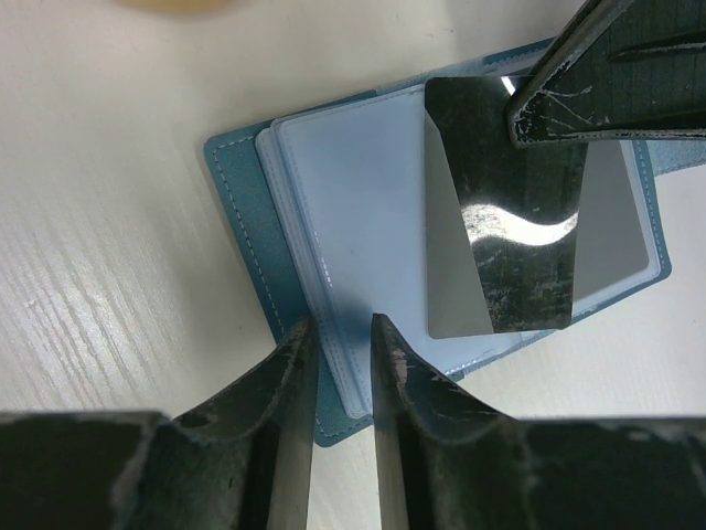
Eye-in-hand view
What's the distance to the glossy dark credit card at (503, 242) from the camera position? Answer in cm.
Around 16.2 centimetres.
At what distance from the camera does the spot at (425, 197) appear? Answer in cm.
Around 15.6 centimetres.
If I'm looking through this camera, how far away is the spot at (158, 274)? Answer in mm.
Around 140 millimetres.
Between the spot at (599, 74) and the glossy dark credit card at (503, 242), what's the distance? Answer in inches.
Around 2.3 inches.
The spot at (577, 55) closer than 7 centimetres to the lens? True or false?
False.
